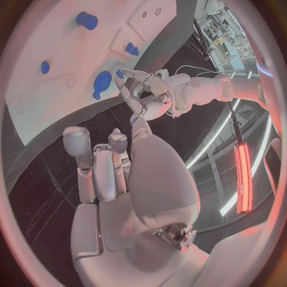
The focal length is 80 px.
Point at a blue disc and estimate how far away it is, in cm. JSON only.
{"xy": [102, 79], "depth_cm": 18.9}
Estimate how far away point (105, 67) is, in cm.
17.8
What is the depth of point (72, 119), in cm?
20.8
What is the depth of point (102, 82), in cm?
19.5
